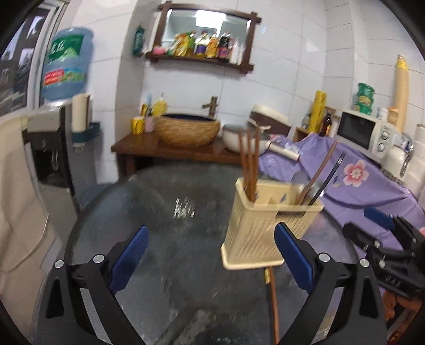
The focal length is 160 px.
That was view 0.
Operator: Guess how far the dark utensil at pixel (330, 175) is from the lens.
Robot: 22 cm
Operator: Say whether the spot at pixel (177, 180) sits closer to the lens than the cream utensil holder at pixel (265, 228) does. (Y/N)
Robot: N
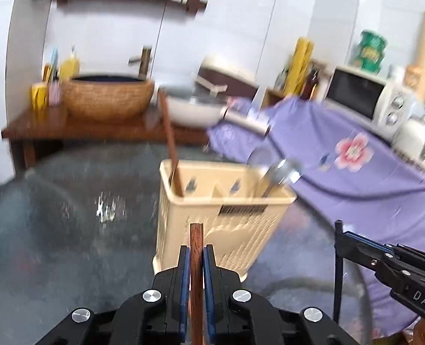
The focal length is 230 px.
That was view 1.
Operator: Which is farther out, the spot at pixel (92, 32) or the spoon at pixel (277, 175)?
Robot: the spot at pixel (92, 32)
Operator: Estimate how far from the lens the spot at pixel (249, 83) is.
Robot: 104 cm
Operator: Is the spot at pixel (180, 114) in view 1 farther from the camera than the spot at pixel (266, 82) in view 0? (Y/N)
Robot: N
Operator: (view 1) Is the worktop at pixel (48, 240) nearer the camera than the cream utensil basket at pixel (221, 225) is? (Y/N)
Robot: N
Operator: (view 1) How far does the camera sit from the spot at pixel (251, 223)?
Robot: 24 cm
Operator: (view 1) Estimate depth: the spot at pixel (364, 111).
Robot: 82 cm
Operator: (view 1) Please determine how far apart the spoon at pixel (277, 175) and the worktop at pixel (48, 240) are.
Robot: 34 cm
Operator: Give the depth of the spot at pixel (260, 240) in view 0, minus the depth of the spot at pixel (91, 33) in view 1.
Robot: -63 cm
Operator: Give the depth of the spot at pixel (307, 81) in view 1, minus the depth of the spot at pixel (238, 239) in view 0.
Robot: 82 cm
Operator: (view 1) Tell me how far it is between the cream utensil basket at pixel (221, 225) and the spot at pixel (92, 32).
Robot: 114 cm
